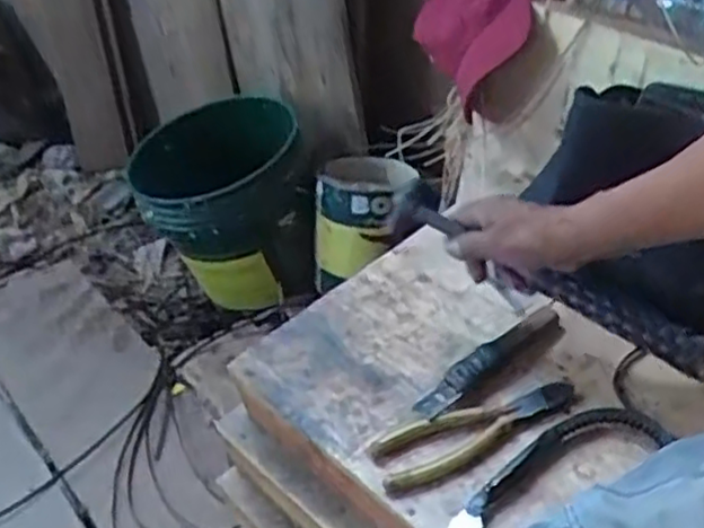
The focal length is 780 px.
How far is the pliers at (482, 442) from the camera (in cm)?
62.8
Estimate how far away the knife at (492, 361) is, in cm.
67.7
